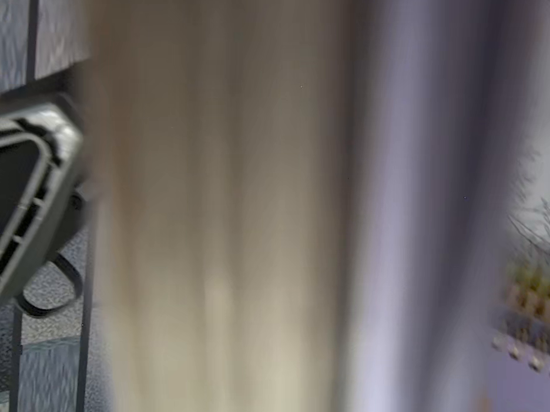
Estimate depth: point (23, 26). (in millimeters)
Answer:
about 535 millimeters
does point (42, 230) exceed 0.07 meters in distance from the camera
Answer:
yep
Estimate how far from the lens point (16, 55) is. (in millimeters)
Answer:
about 537 millimeters
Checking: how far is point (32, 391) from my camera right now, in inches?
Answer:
about 24.8 inches
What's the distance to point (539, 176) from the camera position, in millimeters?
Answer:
about 214 millimeters
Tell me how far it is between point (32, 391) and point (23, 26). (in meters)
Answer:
about 0.504 meters
